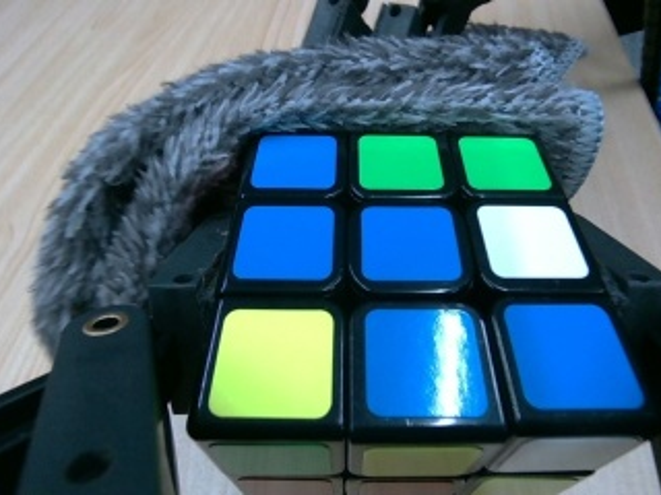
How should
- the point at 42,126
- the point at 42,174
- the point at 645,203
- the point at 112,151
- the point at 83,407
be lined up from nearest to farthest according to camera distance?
the point at 83,407, the point at 112,151, the point at 645,203, the point at 42,174, the point at 42,126

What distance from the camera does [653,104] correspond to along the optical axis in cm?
25.7

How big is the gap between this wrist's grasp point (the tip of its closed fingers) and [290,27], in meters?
0.30

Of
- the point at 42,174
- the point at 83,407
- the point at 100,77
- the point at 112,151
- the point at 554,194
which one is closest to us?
the point at 83,407

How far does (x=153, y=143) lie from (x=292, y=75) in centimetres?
3.3

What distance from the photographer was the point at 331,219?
2.75 inches

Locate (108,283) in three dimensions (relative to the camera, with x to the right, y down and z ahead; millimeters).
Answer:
(-49, 8, 101)

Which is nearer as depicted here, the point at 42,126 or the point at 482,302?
the point at 482,302

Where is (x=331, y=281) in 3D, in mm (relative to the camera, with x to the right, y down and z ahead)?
(0, 5, 62)

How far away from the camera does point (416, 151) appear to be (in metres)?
0.08

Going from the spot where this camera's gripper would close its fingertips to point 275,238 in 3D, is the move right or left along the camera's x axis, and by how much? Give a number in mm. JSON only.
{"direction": "left", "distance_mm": 25}

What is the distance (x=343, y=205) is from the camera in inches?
2.86

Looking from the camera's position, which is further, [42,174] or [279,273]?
[42,174]

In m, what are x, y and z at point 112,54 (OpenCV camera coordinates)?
(-0.172, -0.153, 0.365)

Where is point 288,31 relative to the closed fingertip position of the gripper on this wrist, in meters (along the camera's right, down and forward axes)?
(-0.050, -0.170, 0.241)

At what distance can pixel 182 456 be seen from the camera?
16.9 cm

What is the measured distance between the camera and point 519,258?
0.06 m

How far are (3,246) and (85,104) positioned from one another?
126 millimetres

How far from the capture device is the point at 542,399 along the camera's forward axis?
0.05 m

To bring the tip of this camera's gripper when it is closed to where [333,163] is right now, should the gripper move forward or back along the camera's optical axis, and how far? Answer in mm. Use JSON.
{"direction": "back", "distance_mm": 32}

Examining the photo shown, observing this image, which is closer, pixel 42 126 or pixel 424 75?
pixel 424 75

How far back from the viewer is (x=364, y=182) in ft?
0.25

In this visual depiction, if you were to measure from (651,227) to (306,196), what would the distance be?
0.645 feet

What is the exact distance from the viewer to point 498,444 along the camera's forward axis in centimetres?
4.9

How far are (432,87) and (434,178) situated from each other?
3.2 centimetres

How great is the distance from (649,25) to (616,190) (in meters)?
0.12

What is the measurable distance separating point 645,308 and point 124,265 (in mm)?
98
